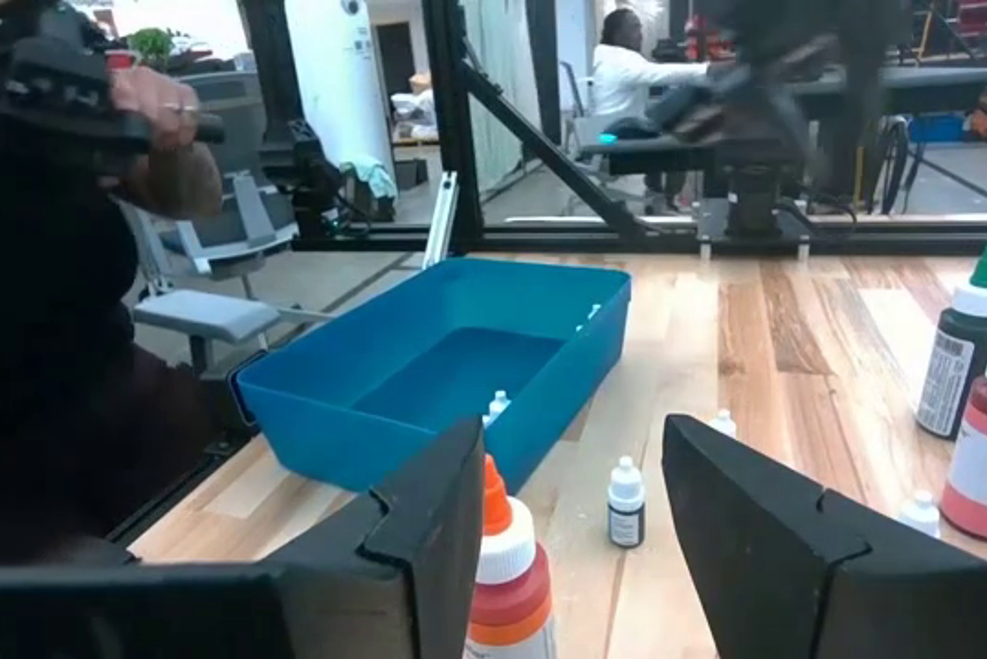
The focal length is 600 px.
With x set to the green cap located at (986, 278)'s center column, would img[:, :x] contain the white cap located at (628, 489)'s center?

yes

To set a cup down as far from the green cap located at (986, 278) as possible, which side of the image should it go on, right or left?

left

